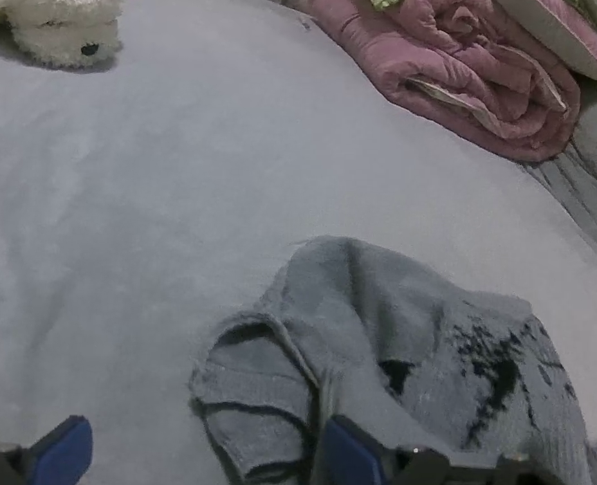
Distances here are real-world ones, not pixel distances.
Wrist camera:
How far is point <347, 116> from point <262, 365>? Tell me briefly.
Around 511 mm, point to point.
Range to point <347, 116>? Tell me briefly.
Close to 651 mm.
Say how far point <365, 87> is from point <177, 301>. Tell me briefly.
My estimate is 712 mm.
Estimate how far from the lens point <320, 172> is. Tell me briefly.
456 mm from the camera.
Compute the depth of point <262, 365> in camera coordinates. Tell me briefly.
201 mm, roughly.
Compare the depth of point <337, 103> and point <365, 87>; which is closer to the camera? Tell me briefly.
Point <337, 103> is closest.
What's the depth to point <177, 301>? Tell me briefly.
Estimated at 245 mm.
